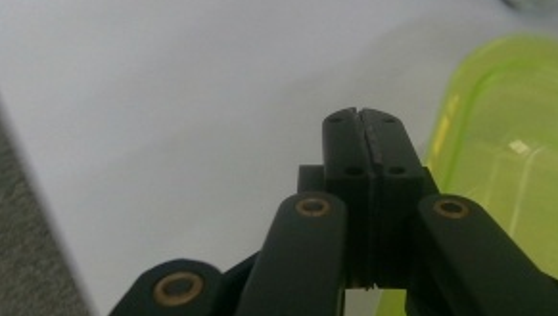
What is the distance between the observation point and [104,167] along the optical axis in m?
0.150

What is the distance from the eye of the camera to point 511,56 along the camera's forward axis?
0.489ft

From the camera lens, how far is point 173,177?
147 millimetres

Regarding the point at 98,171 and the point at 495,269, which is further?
the point at 98,171

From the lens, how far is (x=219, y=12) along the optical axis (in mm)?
159

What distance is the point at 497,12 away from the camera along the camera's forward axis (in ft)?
0.503

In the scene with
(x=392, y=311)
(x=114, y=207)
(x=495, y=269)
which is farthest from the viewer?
(x=114, y=207)

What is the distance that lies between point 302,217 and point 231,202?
0.237 ft

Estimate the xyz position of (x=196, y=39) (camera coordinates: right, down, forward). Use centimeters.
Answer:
(-3.0, -4.4, 15.8)

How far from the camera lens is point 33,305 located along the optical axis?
80.4 cm

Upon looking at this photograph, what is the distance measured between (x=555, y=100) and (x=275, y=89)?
0.345 ft

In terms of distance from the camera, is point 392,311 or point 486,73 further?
point 486,73

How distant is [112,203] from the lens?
14.7cm

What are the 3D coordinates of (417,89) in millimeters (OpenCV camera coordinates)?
(51, -25, 149)

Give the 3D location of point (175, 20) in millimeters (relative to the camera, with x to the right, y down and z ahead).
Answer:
(-38, -51, 160)

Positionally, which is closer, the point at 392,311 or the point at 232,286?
the point at 232,286

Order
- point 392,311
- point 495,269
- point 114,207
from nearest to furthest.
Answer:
1. point 495,269
2. point 392,311
3. point 114,207

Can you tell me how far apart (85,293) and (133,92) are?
6.9 centimetres

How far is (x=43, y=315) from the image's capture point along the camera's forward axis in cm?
79.9

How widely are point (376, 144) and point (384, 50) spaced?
0.072 metres

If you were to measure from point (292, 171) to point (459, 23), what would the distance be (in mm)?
86

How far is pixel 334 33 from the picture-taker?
0.155m

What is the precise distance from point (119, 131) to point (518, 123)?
14.3 cm
